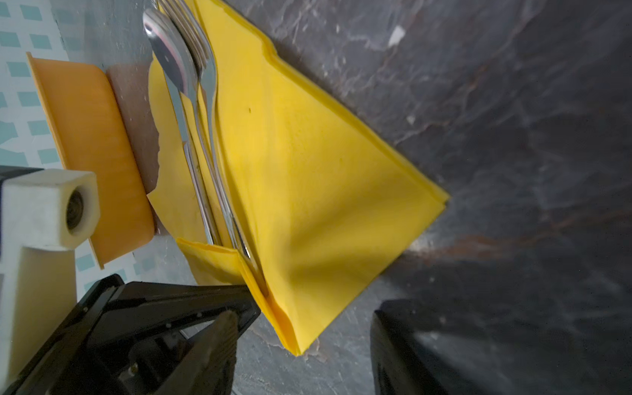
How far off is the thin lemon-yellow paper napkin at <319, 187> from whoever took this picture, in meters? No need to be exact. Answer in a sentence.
Looking through the camera, the thin lemon-yellow paper napkin at <319, 187> is about 0.10 m away.

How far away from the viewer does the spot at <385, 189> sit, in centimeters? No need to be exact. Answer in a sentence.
Along the camera's viewing axis, the spot at <385, 189> is 8 cm out.

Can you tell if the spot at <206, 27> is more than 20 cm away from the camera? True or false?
false

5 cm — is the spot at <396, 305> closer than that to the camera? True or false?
false

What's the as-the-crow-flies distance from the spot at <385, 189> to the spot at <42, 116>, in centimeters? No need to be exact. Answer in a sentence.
Going straight from the spot at <385, 189> to the spot at <42, 116> covers 79 cm.

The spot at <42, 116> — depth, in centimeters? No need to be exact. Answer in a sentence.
Along the camera's viewing axis, the spot at <42, 116> is 53 cm out.

